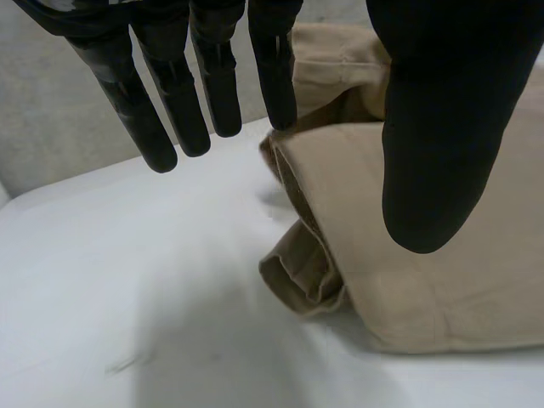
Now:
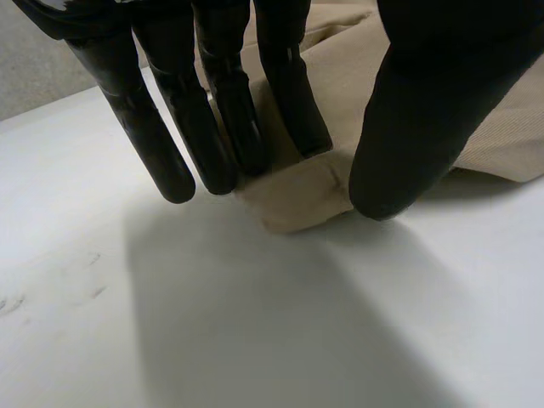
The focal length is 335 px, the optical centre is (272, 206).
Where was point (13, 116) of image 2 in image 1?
[93, 170]
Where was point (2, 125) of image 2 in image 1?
[85, 179]
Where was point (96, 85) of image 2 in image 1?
hidden
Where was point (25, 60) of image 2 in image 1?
[111, 126]
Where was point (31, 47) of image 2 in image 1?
[118, 116]
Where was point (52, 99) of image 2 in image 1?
[126, 158]
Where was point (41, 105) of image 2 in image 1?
[116, 162]
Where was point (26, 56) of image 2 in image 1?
[113, 123]
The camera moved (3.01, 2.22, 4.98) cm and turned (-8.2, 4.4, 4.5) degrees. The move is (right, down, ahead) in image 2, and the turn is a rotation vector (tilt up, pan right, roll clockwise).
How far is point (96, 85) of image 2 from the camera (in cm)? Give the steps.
Match in image 1: hidden, so can't triangulate
Depth ≈ 60.2 cm
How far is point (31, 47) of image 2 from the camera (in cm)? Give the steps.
Match in image 1: (118, 116)
Lens distortion: small
Without the rotation = (118, 116) rotated by (8.2, -4.4, -4.5) degrees = (68, 72)
Parallax in x = 68 − 31 = 37 px
Pixels from centre = 68 − 272 = -204 px
Depth = (focal length × move right − pixels from centre × move ahead) ÷ parallax = (335 × 3.01 − (-204) × 4.98) ÷ 37 = (1008.35 − (-1015.92)) ÷ 37 = 2024.27 ÷ 37 = 54.7 cm
